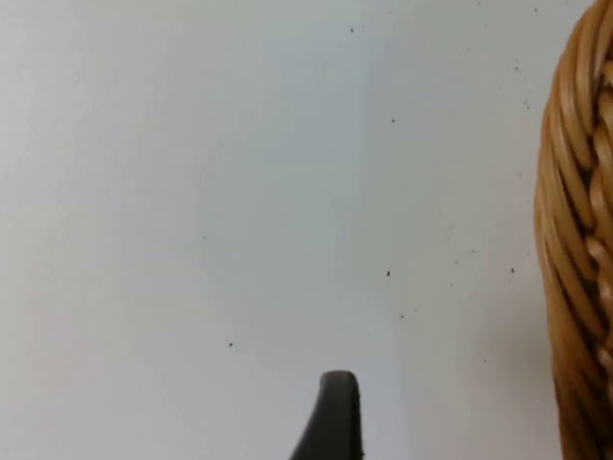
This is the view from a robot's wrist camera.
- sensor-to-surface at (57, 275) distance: 18.6 centimeters
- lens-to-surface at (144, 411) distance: 19.4 centimeters
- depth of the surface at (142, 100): 17.9 centimeters
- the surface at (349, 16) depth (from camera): 17.8 centimeters
